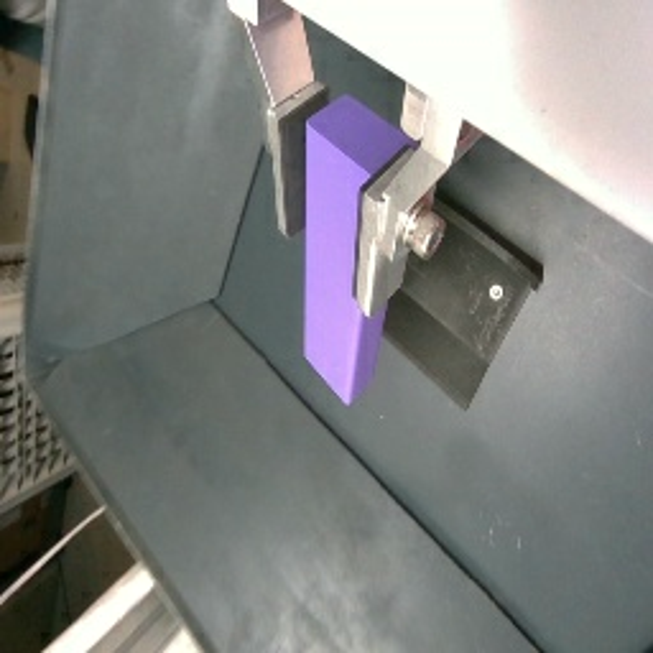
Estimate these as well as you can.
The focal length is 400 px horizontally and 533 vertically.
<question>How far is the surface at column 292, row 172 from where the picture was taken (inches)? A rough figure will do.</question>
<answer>The camera is 6 inches from the surface at column 292, row 172.</answer>
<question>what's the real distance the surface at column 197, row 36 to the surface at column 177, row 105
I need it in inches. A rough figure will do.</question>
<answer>Looks like 2 inches.</answer>
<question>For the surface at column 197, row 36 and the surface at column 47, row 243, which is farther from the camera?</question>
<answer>The surface at column 47, row 243 is the farther one.</answer>
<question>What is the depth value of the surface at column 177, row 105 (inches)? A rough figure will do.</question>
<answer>16 inches, roughly.</answer>
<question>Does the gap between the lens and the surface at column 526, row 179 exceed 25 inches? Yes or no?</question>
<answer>no</answer>
